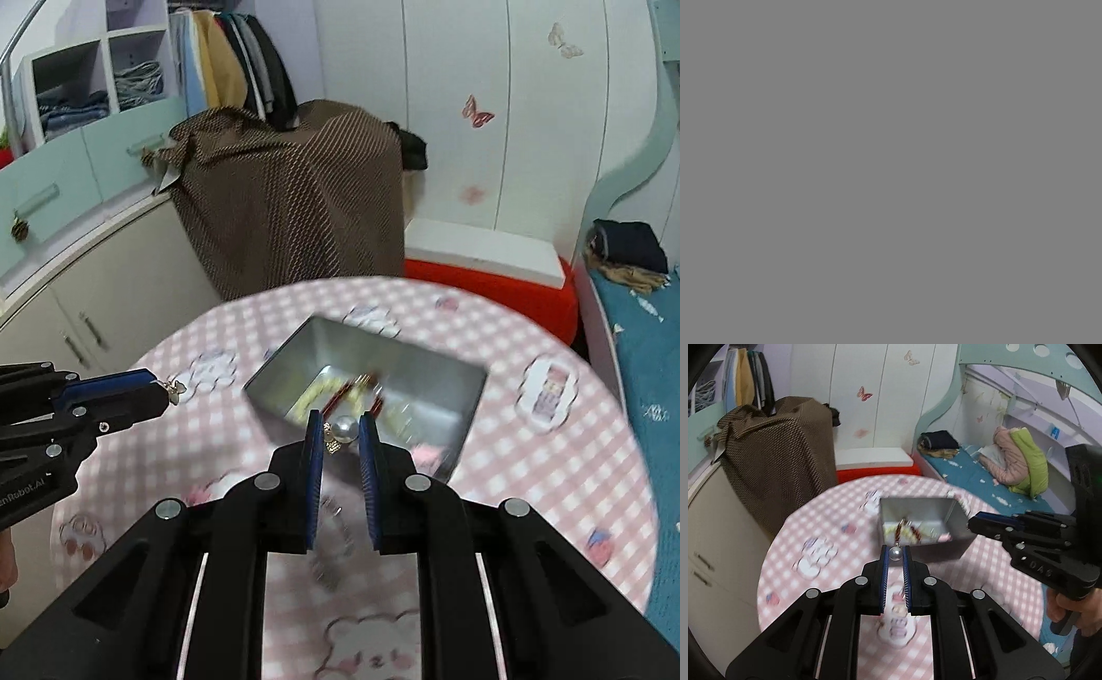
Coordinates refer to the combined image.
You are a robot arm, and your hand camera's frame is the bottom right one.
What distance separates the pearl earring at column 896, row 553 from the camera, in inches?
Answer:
Around 5.0 in.
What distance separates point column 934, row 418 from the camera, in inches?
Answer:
Around 49.3 in.
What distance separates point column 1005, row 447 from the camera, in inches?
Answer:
Around 41.0 in.
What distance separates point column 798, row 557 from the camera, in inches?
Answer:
Around 8.7 in.
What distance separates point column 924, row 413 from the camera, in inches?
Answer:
Around 47.9 in.
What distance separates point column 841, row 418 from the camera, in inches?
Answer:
Around 42.3 in.
